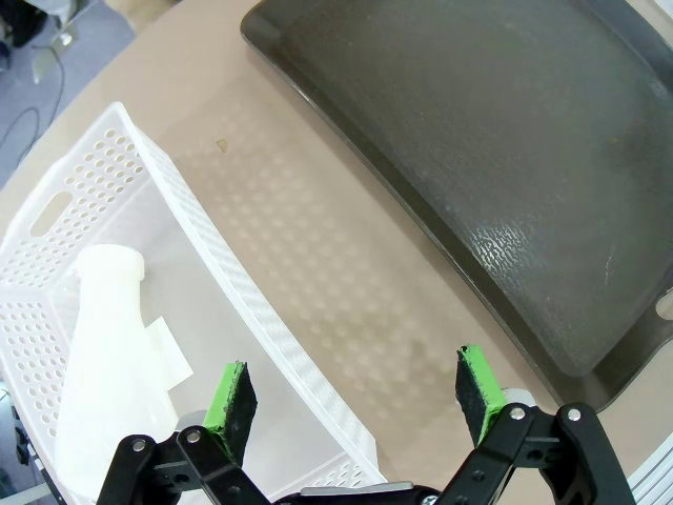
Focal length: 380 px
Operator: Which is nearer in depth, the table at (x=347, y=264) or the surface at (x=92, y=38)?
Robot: table at (x=347, y=264)
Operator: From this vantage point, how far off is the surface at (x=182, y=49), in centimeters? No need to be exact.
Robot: 29
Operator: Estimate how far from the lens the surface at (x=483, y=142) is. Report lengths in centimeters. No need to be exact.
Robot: 24
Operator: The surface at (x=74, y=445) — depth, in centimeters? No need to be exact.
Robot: 16
